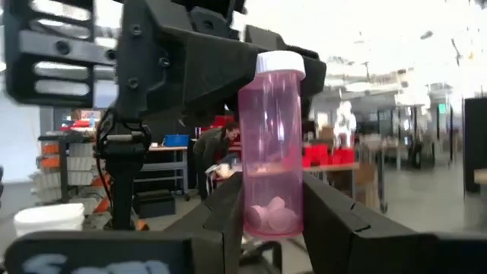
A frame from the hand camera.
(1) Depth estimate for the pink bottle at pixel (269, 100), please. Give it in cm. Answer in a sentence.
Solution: The z-distance from the camera to the pink bottle at pixel (269, 100) is 8.9 cm.
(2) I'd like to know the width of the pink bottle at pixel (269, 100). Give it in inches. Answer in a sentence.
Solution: Side to side, the width of the pink bottle at pixel (269, 100) is about 0.9 in.
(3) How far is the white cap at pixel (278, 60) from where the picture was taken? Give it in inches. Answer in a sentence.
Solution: The estimated depth of the white cap at pixel (278, 60) from the camera is 3.4 in.
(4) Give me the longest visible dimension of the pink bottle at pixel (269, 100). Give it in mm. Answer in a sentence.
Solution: In real life, the pink bottle at pixel (269, 100) is about 65 mm long.
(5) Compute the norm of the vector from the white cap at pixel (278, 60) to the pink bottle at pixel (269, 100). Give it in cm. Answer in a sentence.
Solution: The distance of the white cap at pixel (278, 60) from the pink bottle at pixel (269, 100) is about 1.4 cm.
